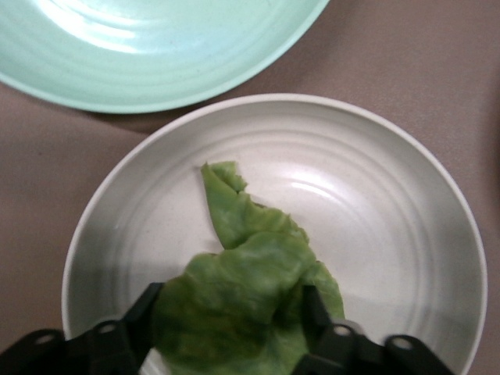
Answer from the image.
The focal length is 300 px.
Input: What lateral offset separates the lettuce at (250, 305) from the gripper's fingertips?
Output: 9 millimeters right.
